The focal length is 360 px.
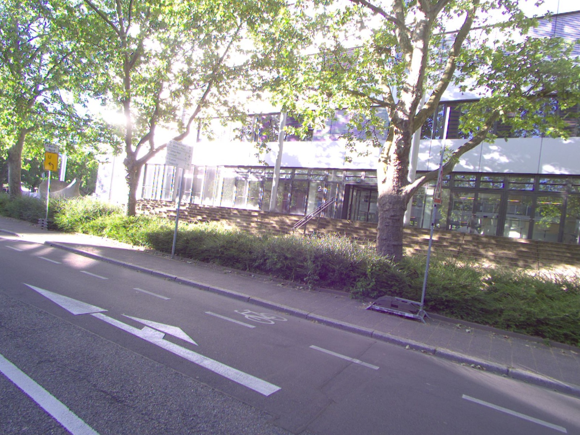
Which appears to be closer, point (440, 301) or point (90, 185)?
point (440, 301)

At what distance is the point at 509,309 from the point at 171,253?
9.37 metres

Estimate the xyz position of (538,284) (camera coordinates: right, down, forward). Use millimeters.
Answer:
(5305, 1389, 7769)

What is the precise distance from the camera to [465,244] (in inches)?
564

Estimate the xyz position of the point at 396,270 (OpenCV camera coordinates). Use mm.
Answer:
(2397, 1153, 8138)

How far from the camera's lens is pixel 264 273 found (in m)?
9.73

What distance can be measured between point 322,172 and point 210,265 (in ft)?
53.9

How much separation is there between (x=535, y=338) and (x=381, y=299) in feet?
9.09

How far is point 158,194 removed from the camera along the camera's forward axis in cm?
2920

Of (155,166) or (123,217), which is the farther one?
(155,166)

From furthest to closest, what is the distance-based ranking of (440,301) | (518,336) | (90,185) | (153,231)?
(90,185) → (153,231) → (440,301) → (518,336)

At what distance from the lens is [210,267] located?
1050cm

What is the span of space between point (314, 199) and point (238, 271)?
49.5ft

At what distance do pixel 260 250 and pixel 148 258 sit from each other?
3655mm

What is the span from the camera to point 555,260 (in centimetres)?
1263

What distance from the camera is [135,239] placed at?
1253 cm

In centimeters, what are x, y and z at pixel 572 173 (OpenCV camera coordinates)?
(1303, -196, 1693)

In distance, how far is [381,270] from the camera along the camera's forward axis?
8.29 m

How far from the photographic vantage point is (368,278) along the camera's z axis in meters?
8.24

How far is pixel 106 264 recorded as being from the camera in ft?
31.2

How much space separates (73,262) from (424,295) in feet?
28.0

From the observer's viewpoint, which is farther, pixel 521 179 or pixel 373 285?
pixel 521 179

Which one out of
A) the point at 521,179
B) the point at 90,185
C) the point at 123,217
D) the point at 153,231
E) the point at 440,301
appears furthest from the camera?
the point at 90,185
